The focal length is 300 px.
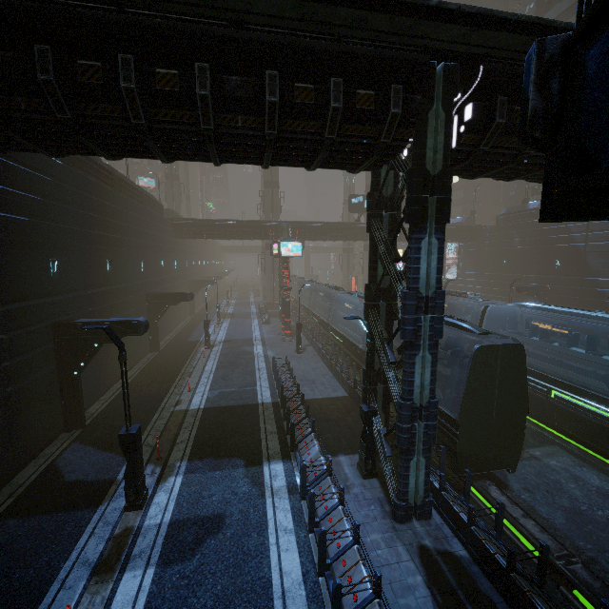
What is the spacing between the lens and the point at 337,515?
8242mm

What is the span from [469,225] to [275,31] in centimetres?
4153

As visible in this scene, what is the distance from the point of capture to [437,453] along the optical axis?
39.1 feet

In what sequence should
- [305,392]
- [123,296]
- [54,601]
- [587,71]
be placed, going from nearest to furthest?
[587,71] → [54,601] → [305,392] → [123,296]

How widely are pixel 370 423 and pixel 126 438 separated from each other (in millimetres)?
7570

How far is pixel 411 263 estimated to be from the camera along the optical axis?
772 cm

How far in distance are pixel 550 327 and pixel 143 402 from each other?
20.6m

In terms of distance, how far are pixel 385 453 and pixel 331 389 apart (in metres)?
8.55

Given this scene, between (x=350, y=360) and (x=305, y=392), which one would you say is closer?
(x=305, y=392)

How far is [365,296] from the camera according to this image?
10.4 meters

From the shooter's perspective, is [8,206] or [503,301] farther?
[503,301]

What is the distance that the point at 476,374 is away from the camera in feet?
33.3

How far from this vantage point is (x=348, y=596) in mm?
6449

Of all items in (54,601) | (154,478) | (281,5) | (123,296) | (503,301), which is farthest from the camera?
(503,301)

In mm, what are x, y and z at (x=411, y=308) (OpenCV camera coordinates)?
(2741, 110, 7797)

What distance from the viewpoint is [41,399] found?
1233cm

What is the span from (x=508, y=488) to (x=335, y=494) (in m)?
7.51

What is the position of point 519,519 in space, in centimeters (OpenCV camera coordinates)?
(657, 657, 932)

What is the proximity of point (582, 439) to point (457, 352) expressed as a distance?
811 cm

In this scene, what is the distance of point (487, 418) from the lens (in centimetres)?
1048

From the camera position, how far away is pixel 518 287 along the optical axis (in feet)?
103

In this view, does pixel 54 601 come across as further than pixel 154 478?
No

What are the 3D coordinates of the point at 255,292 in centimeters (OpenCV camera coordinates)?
(-1052, -255, 6538)
